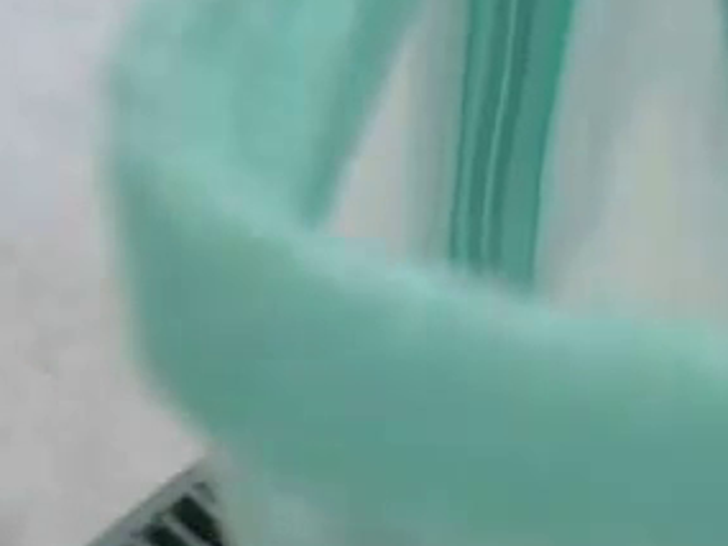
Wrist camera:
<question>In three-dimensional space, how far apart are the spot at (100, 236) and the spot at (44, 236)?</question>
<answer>1.5 cm</answer>
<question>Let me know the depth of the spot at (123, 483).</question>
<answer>25.7 cm</answer>
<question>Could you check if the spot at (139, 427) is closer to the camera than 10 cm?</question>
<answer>no</answer>
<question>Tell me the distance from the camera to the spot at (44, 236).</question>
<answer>29.5 cm</answer>
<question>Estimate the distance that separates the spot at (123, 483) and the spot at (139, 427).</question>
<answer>1.4 cm</answer>
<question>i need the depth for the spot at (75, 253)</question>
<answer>29.2 cm</answer>
